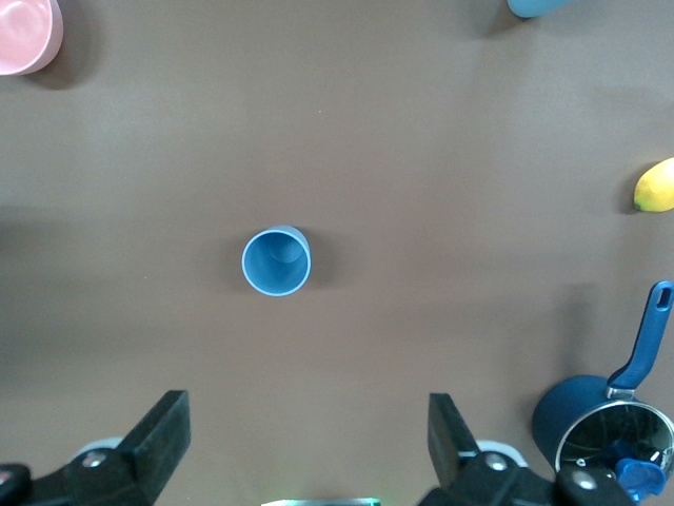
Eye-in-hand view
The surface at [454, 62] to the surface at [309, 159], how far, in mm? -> 225 millimetres
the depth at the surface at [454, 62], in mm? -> 521 millimetres
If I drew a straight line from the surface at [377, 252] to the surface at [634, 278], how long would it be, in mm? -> 377 millimetres
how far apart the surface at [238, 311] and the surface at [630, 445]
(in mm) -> 571 millimetres
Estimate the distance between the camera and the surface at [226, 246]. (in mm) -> 566 millimetres
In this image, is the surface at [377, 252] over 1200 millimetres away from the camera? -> no
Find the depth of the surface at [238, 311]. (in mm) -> 586 millimetres
